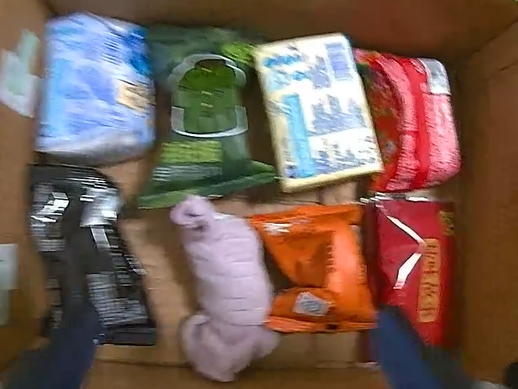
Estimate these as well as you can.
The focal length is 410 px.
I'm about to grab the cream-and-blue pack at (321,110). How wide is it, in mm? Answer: 61 mm
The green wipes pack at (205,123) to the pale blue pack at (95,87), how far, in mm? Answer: 75 mm
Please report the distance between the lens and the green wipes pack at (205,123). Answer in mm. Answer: 224 mm
